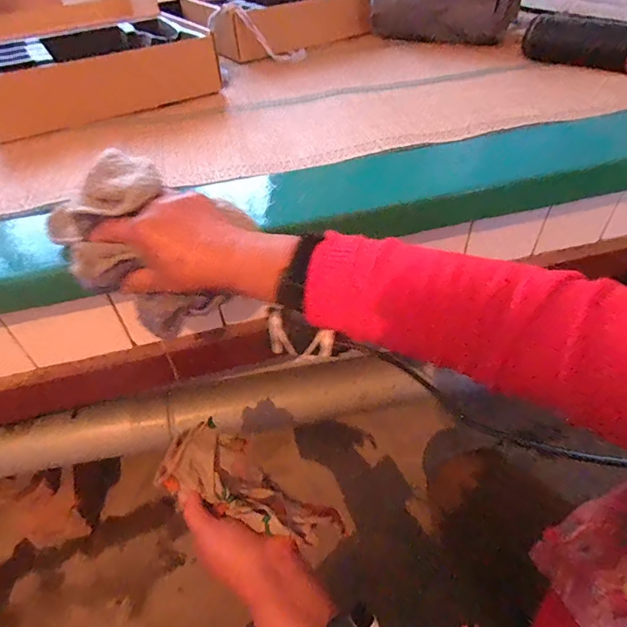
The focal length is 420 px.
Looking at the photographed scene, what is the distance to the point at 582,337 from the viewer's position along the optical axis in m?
0.272

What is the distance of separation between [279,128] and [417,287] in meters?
0.393

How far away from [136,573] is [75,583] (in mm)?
109

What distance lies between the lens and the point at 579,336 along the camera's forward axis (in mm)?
273

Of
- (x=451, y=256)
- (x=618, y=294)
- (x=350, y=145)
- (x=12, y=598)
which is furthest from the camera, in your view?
(x=12, y=598)

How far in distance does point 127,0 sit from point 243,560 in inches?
50.20

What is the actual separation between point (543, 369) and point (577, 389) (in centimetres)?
2.3

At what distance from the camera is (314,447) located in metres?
0.971

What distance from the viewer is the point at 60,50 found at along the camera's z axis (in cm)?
76.2

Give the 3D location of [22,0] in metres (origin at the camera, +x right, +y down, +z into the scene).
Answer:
(-0.635, -0.683, 0.925)

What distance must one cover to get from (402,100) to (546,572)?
63.8 cm

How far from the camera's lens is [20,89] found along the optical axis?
0.598 meters

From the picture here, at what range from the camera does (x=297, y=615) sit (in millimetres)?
338

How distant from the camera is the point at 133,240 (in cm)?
34.8

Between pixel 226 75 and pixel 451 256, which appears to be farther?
pixel 226 75

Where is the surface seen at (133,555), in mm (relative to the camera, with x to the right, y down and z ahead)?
(-373, 501, 878)

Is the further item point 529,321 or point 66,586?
point 66,586

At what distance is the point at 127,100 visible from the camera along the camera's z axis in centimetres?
66.1

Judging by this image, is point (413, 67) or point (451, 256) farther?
point (413, 67)

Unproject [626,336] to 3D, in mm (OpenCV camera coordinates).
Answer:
(192, 14, 260)

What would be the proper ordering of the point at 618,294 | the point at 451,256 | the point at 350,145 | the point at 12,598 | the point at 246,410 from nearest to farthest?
the point at 618,294 → the point at 451,256 → the point at 350,145 → the point at 246,410 → the point at 12,598

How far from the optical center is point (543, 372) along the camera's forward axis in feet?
0.923

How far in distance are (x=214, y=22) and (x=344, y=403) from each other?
0.789 metres
